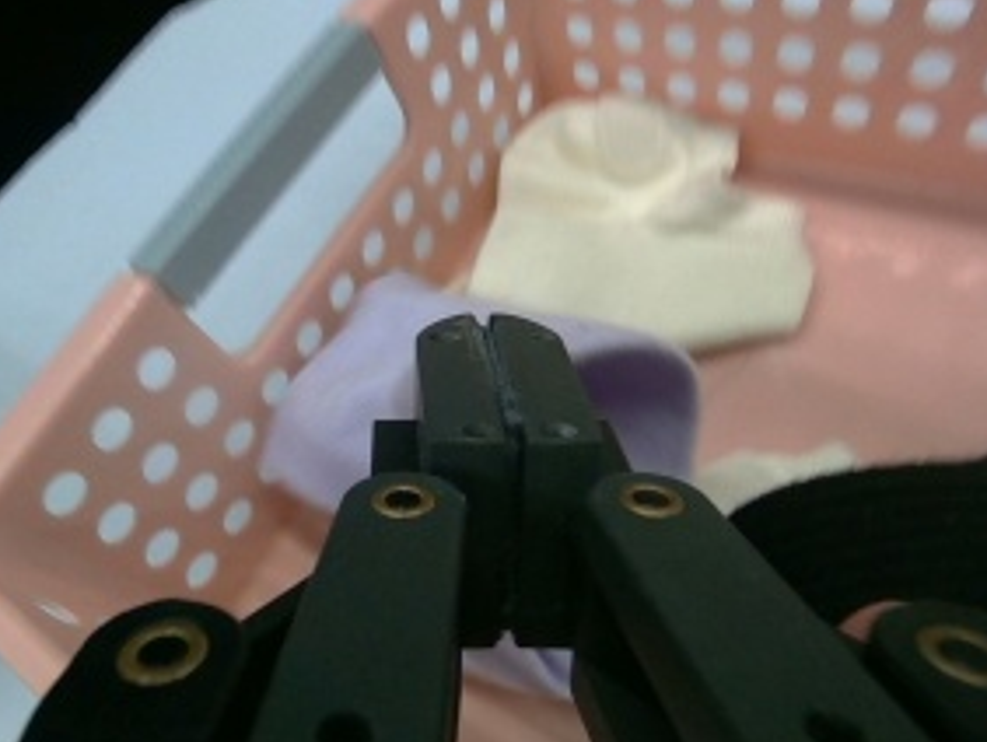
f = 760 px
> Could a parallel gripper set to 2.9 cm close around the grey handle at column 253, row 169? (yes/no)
yes
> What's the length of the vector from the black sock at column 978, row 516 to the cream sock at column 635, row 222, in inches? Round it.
5 in
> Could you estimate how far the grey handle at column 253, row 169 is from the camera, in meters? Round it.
0.16 m
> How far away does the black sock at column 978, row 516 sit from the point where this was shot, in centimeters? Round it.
11 cm
